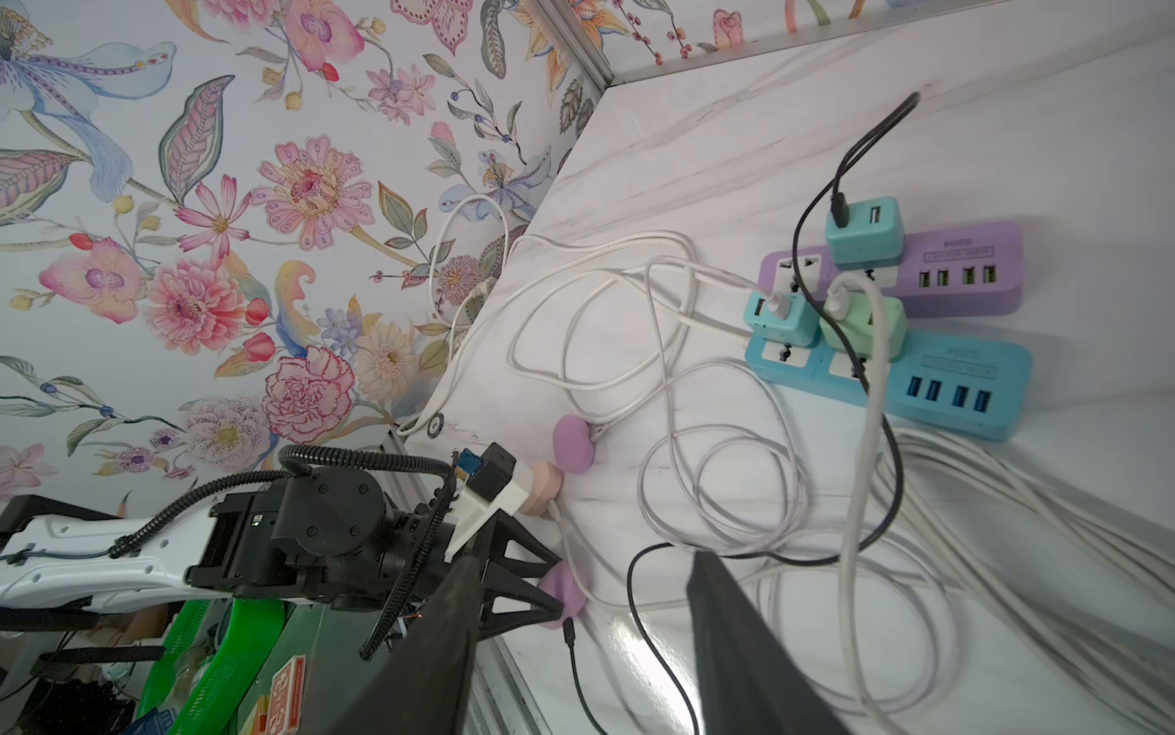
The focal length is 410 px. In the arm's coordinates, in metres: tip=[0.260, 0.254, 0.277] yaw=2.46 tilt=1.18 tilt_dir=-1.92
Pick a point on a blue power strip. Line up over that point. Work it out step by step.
Blue power strip: pixel (941, 388)
Spot straight below the gripper: (832, 630)
Error right in the image ≈ 0.104 m
Error up in the image ≈ 0.114 m
Image right, in the arm's axes = (cos(yaw), sin(yaw)) = (cos(2.46), sin(2.46)) = (-0.777, 0.630)
Image up, in the arm's axes = (-sin(yaw), cos(yaw)) = (-0.630, -0.777)
Move = error right · image right + error up · image up = 0.104 · (-0.777, 0.630) + 0.114 · (-0.630, -0.777) = (-0.153, -0.023) m
Target = tip + move = (0.260, 0.254) + (-0.153, -0.023) = (0.107, 0.231) m
Length of the move = √((-0.153)² + (-0.023)²) = 0.155 m
Lined up before moving (within 0.02 m)? 0.155 ≥ 0.02, so no
